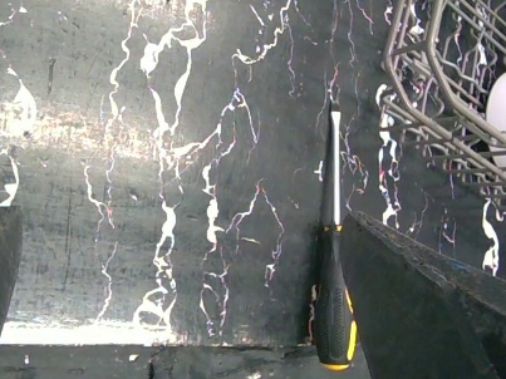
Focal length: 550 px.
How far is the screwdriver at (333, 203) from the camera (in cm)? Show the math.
Actual size ~ 19.8 cm
Endpoints: (333, 103), (333, 369)
Apparent size = 369 - 103 = 266 px
Distance = focal length * actual size / apparent size = 550 * 19.8 / 266 = 40.9 cm
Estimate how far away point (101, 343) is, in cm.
32.8
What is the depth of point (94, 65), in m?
0.340
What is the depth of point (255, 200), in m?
0.389
